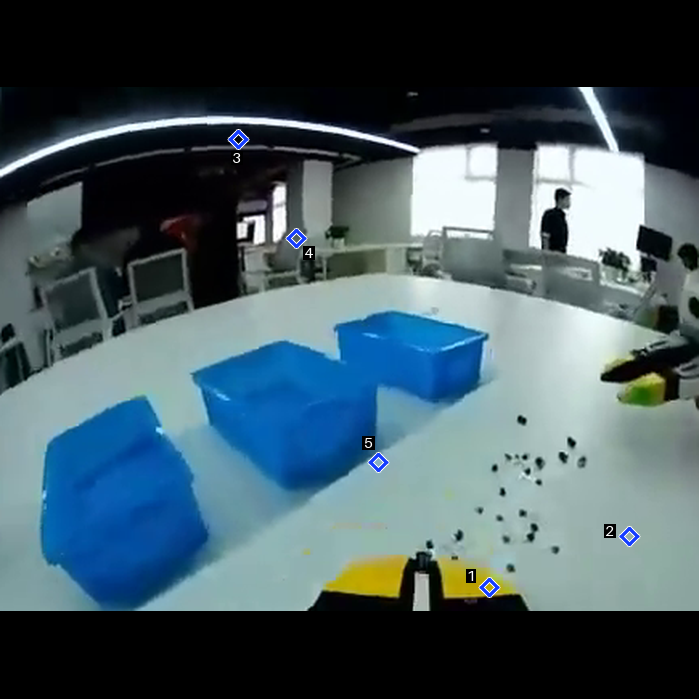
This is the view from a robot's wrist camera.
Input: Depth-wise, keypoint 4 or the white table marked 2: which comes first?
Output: the white table marked 2
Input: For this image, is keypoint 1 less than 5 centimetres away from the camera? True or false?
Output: false
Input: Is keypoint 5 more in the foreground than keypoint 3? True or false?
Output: true
